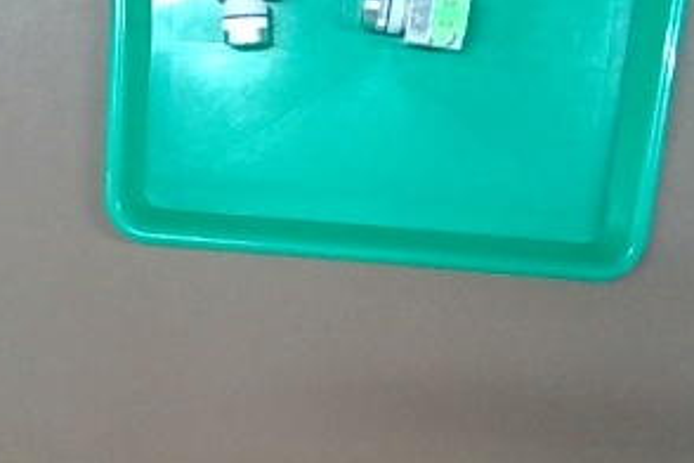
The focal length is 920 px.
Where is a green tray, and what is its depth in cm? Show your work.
Pixel: (496, 157)
Edge pixels: (115, 28), (673, 63)
Span in pixels = √((673 - 115)² + (63 - 28)²) = 559 px
True span ≈ 33.4 cm
Depth = focal length × true span / span in pixels = 920 × 33.4 / 559 = 55.0 cm
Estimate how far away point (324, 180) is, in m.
0.589
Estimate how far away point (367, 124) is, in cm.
58.0
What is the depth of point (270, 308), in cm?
60.9
